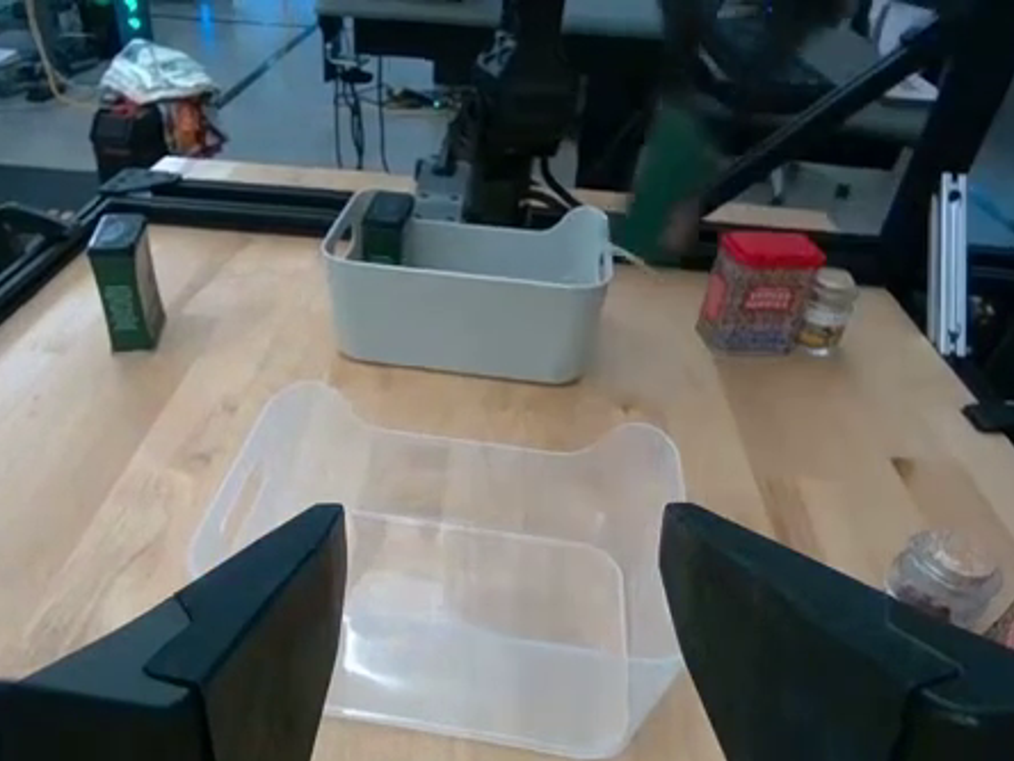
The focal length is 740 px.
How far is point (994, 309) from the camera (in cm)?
66.5
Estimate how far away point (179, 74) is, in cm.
264.7
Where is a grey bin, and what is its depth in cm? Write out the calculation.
Location: (487, 305)
Edges: (329, 278), (600, 298)
Apparent size = √((600 − 329)² + (298 − 278)²) = 272 px
Real size ≈ 17.6 cm
Depth = focal length × real size ÷ apparent size = 740 × 17.6 ÷ 272 = 47.9 cm
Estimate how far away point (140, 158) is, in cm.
242.6
